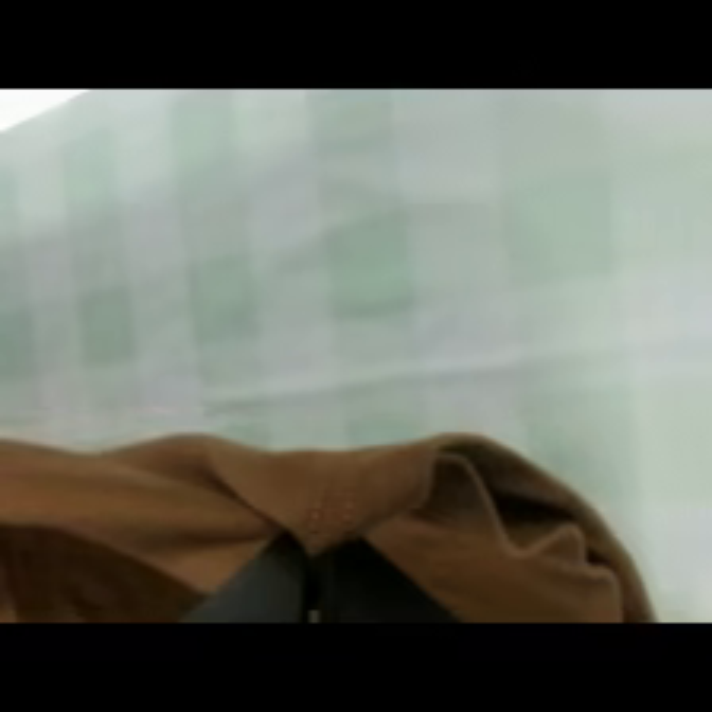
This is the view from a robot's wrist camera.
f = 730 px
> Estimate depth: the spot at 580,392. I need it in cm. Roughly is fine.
27
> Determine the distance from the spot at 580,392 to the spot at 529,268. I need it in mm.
51
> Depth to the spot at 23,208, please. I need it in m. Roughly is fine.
0.42
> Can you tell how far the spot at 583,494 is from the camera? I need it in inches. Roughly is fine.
11
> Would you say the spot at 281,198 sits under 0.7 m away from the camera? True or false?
True.
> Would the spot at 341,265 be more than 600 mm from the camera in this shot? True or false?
False.
